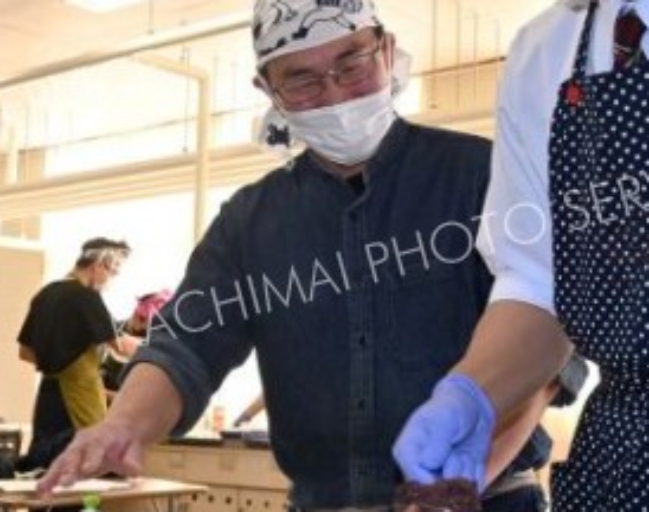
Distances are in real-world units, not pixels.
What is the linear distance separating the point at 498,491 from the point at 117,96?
7768mm

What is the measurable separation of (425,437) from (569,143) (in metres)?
0.40

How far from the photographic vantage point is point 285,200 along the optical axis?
2271mm

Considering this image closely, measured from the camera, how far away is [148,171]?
8.40 meters

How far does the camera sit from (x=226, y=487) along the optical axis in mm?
6619

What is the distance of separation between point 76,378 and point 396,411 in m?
4.43

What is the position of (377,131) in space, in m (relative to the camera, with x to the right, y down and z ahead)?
(0.10, -0.22, 2.17)

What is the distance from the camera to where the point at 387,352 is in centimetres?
205

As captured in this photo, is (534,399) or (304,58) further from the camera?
(304,58)

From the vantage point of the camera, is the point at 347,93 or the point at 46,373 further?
the point at 46,373

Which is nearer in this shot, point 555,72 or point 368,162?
point 555,72

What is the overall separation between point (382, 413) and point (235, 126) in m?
8.04

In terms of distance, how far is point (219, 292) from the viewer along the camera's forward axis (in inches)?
86.9

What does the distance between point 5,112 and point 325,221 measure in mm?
8373

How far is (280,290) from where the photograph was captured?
2169 millimetres

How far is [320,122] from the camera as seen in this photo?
2.13 metres

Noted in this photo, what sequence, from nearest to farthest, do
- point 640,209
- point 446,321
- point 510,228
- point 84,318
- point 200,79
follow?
point 640,209, point 510,228, point 446,321, point 84,318, point 200,79

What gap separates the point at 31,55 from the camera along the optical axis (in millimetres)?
8393

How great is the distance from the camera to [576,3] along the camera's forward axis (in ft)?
5.01

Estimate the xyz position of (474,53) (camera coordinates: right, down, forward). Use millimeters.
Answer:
(1005, -1353, 8010)

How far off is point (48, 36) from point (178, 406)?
20.6 ft

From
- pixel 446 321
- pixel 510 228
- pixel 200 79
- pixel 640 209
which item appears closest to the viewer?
pixel 640 209

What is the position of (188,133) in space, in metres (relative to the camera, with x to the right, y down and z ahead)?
(-1.12, -1.01, 10.19)
